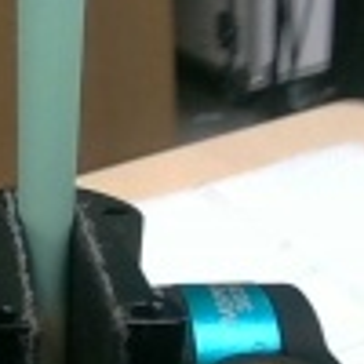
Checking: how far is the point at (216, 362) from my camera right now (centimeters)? around 7.4 cm
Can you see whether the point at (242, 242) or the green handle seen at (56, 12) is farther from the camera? the point at (242, 242)
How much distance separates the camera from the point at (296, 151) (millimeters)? around 684 mm
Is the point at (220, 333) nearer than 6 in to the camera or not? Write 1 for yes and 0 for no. 1
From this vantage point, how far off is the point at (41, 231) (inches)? around 3.7 in
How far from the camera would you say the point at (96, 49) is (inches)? around 80.4 in
